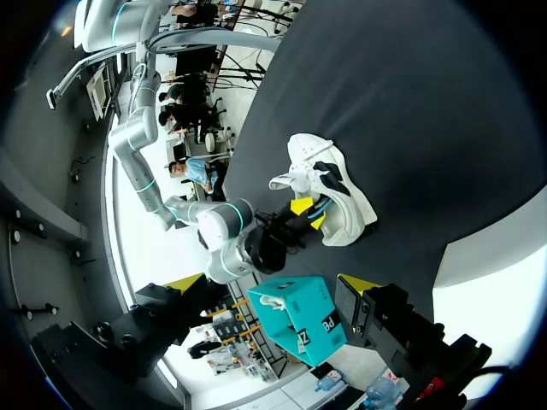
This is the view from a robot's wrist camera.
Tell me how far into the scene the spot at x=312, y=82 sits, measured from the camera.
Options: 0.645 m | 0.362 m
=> 0.362 m
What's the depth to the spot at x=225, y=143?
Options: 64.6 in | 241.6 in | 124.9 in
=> 124.9 in
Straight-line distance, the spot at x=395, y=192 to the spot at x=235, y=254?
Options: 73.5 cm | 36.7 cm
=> 36.7 cm
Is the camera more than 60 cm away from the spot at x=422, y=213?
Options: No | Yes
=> No
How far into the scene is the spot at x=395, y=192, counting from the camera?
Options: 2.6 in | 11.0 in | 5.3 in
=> 11.0 in
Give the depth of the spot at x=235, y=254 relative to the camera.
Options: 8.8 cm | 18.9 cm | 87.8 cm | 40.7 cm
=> 40.7 cm
